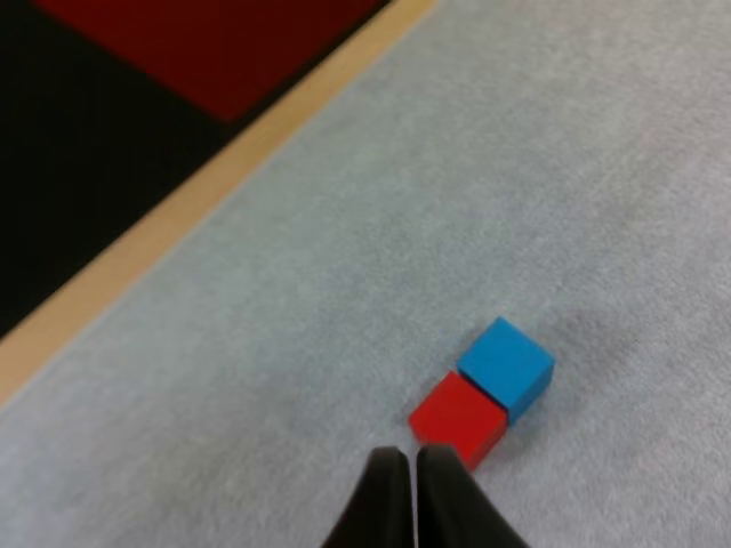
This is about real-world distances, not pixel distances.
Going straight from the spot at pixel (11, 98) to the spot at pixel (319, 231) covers 40.6 centimetres.
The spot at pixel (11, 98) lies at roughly 68.3 centimetres from the camera.
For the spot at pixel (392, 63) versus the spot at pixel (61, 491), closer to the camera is the spot at pixel (61, 491).
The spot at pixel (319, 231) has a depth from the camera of 47.6 centimetres.
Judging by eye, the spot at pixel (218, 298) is 46.4 centimetres from the camera.
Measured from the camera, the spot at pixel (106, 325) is 46.8 centimetres away.
